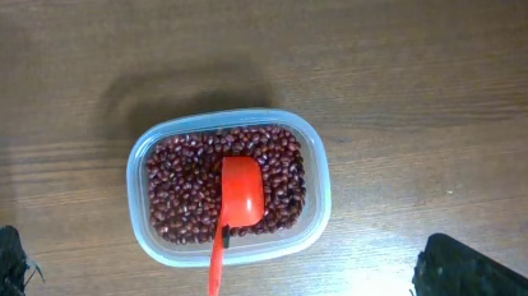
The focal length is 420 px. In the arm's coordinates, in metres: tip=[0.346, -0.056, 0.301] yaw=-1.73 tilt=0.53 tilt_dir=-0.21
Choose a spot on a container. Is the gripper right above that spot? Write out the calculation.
Container: pixel (253, 248)
Spot straight below the gripper: (217, 172)
Gap right in the image: about 0.029 m
Gap up in the image: about -0.059 m
Image right, in the arm's axes = (cos(yaw), sin(yaw)) = (cos(-1.73), sin(-1.73)) = (-0.159, -0.987)
Image up, in the arm's axes = (-sin(yaw), cos(yaw)) = (0.987, -0.159)
Move = gap right * image right + gap up * image up = 0.029 * (-0.159, -0.987) + (-0.059) * (0.987, -0.159) = (-0.063, -0.019) m
Target = tip + move = (0.346, -0.056) + (-0.063, -0.019) = (0.283, -0.075) m
Length of the move = sqrt((-0.063)^2 + (-0.019)^2) = 0.066 m
Lined up (within 0.02 m)? 0.066 >= 0.02, so no
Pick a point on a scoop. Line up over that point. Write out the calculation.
Scoop: pixel (242, 181)
Spot straight below the gripper: (217, 172)
Gap right in the image: about 0.019 m
Gap up in the image: about -0.006 m
Image right, in the arm's axes = (cos(yaw), sin(yaw)) = (cos(-1.73), sin(-1.73)) = (-0.159, -0.987)
Image up, in the arm's axes = (-sin(yaw), cos(yaw)) = (0.987, -0.159)
Move = gap right * image right + gap up * image up = 0.019 * (-0.159, -0.987) + (-0.006) * (0.987, -0.159) = (-0.009, -0.018) m
Target = tip + move = (0.346, -0.056) + (-0.009, -0.018) = (0.337, -0.074) m
Length of the move = sqrt((-0.009)^2 + (-0.018)^2) = 0.02012 m
Lined up before the move (within 0.02 m)? 0.02012 >= 0.02, so no
